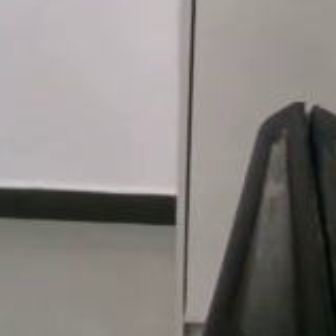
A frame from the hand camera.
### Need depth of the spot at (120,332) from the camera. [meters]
The spot at (120,332) sits about 1.168 meters away.

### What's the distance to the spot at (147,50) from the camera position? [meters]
1.029 meters or so.

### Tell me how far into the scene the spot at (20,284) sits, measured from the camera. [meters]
Approximately 1.228 meters.

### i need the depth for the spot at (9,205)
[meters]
Roughly 1.292 meters.

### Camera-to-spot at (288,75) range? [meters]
About 0.656 meters.

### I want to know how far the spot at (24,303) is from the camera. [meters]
Its depth is about 1.204 meters.

